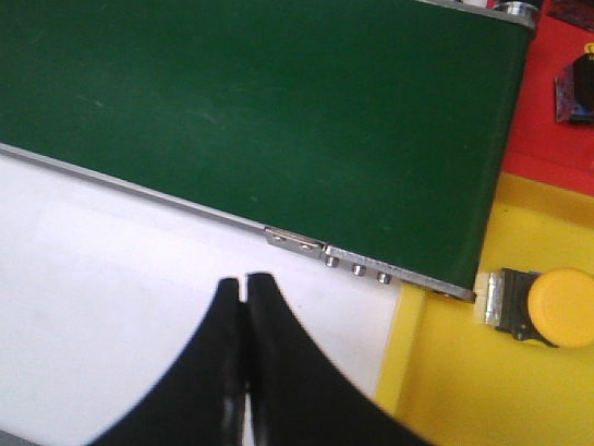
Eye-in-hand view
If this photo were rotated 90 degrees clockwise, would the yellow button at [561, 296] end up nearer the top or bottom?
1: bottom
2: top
1
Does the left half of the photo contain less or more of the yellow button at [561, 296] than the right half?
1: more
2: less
2
